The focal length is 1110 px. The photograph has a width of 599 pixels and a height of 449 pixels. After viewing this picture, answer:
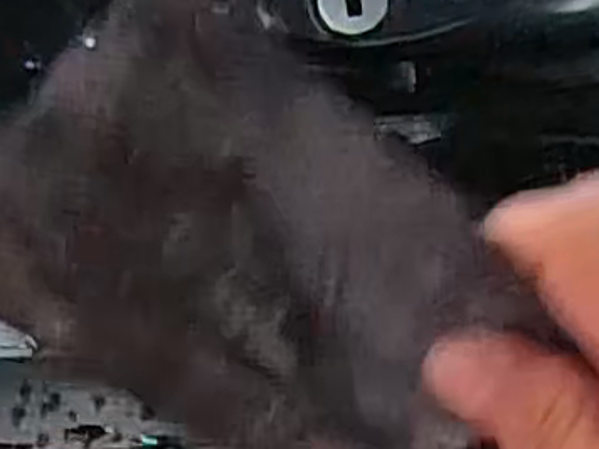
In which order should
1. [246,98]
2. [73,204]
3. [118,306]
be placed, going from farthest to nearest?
[118,306]
[73,204]
[246,98]

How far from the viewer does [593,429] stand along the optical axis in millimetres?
218

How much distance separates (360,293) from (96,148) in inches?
2.48

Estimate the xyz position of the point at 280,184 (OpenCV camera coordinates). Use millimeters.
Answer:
(-4, -7, 204)

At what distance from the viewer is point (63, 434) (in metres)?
0.283

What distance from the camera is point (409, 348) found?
0.239 metres

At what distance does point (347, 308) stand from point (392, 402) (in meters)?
0.038

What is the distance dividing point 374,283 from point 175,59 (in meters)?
0.067

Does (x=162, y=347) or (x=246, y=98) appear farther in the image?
(x=162, y=347)

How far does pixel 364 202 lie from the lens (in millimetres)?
208

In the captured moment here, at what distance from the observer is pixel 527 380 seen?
0.745 ft

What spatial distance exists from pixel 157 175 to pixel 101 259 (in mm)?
28

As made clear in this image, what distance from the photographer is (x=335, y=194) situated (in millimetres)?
206

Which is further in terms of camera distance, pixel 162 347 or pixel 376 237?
pixel 162 347

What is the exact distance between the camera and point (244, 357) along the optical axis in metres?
0.246

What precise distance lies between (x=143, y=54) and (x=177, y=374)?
0.313 feet

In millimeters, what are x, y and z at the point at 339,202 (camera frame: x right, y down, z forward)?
(7, -4, 208)

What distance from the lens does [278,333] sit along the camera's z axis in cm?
23.9

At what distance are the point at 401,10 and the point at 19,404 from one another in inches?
5.40

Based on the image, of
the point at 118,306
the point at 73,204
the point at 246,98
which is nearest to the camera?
the point at 246,98

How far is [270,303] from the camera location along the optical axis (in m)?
0.232

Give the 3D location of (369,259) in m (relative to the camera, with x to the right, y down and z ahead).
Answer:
(0.014, 0.007, 0.220)
